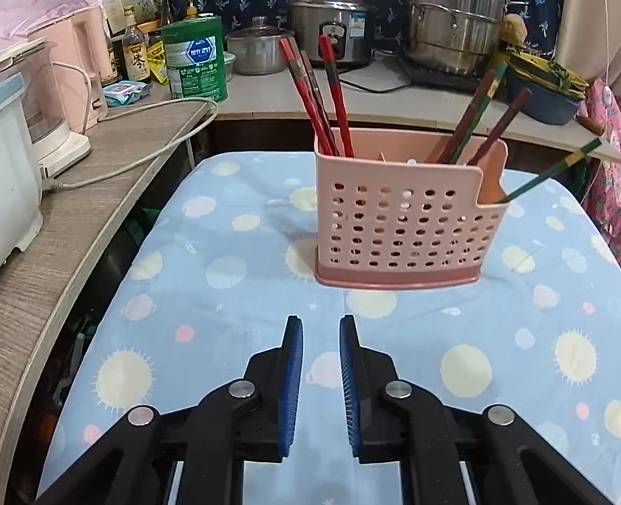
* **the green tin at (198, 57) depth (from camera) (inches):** 21.1
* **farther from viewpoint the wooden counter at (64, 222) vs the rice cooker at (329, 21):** rice cooker
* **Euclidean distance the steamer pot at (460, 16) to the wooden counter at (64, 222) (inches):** 34.1
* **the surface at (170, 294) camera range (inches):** 13.2
